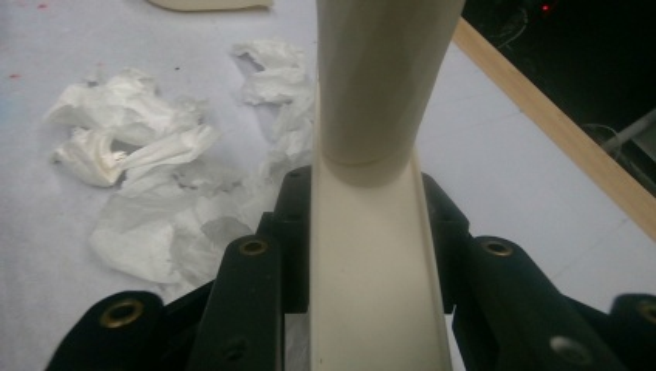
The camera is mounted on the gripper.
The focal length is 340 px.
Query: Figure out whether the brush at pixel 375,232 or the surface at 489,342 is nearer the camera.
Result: the surface at 489,342
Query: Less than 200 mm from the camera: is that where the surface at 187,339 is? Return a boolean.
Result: True
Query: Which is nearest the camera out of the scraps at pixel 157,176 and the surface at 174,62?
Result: The scraps at pixel 157,176, it seems.
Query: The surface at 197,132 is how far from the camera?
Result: Estimated at 193 mm.
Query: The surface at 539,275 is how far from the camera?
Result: Maybe 63 mm.
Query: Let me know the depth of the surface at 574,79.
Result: Depth: 1428 mm.
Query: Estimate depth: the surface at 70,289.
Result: The depth is 136 mm.
